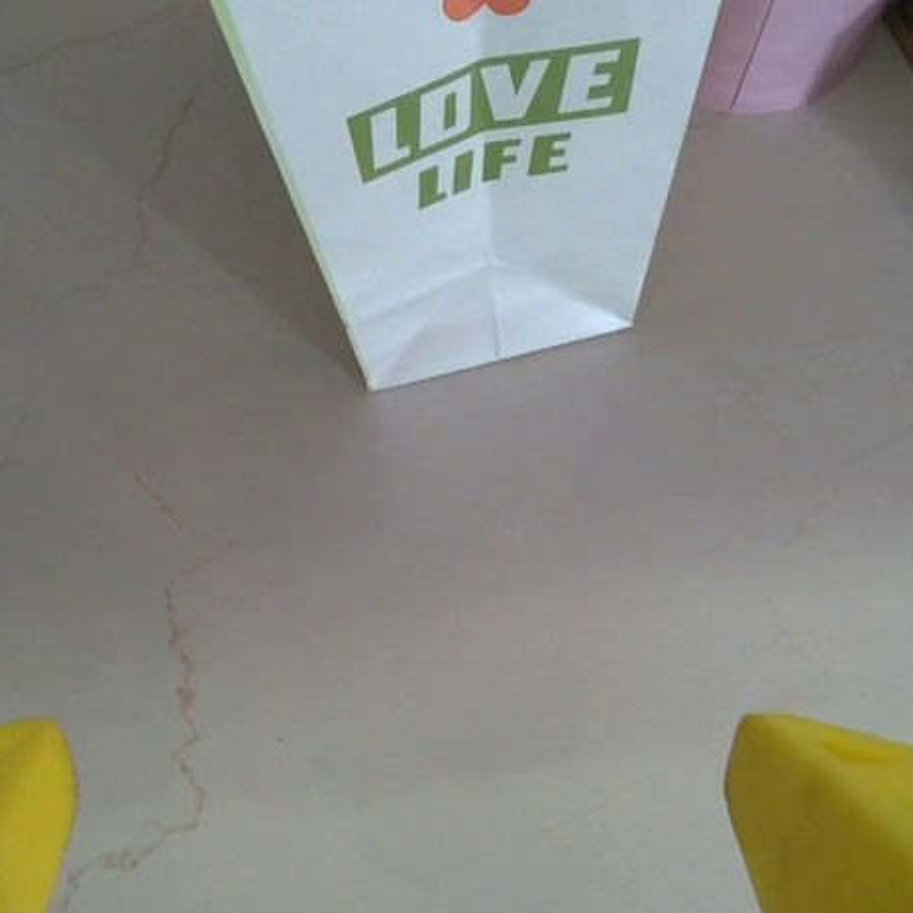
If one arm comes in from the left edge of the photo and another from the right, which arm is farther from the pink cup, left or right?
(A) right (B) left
B
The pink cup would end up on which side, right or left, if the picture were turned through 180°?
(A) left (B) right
A
